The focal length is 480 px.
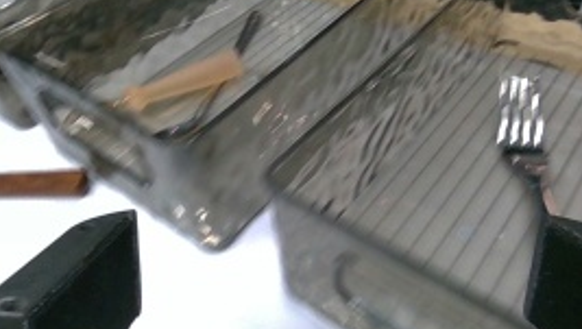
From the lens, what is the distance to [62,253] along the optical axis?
7.4 cm

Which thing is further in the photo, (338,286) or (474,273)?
(474,273)

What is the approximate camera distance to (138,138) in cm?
19.8

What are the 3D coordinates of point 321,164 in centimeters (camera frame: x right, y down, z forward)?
(1.3, 0.0, 20.0)

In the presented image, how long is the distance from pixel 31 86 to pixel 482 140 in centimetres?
25.0

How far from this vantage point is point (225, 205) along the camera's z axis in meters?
0.224

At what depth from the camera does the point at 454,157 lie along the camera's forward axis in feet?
0.884

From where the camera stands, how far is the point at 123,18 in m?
0.346

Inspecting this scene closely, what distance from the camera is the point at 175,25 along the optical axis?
372mm

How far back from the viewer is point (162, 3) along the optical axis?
369mm

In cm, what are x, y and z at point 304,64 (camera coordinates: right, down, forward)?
(0.6, -4.7, 22.8)

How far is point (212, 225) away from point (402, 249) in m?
0.093

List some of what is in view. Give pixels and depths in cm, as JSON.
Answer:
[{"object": "fork", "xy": [522, 123], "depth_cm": 28.4}]

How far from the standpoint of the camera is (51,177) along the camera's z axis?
270 millimetres

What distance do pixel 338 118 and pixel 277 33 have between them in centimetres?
20.2

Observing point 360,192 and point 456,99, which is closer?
point 360,192

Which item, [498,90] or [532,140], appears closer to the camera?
[532,140]

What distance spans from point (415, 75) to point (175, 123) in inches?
6.14
